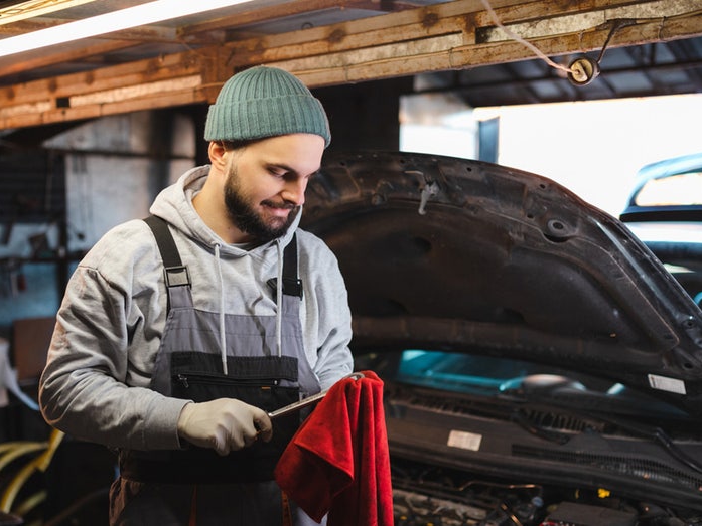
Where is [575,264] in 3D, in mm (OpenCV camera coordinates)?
(703, 3, 2478)

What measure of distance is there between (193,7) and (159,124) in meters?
6.12

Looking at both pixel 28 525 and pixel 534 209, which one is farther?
pixel 28 525

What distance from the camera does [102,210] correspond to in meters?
7.05

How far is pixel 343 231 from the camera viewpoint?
2.82 m

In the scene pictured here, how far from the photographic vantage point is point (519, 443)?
9.37ft

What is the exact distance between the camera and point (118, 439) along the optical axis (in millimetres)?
1600

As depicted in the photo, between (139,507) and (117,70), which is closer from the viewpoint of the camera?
(139,507)

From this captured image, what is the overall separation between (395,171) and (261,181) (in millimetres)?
899

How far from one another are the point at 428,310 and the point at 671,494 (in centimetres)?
103

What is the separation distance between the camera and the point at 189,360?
173 cm

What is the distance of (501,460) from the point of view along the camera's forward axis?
2803 millimetres

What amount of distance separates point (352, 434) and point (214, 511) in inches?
14.5

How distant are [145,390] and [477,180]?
128 centimetres

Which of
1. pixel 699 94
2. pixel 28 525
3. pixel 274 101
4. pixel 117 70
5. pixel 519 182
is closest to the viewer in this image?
pixel 274 101

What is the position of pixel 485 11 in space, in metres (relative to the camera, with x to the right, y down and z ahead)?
(0.38, -0.70, 2.19)

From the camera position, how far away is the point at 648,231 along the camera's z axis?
11.1 feet

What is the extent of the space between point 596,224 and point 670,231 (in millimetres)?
1148

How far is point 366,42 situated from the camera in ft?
8.16

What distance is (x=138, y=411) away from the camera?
157cm

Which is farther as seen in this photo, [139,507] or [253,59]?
[253,59]

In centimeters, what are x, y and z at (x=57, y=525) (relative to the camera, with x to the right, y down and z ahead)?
(-162, 146, 426)

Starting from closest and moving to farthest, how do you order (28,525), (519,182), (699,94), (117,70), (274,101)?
(274,101), (519,182), (117,70), (28,525), (699,94)
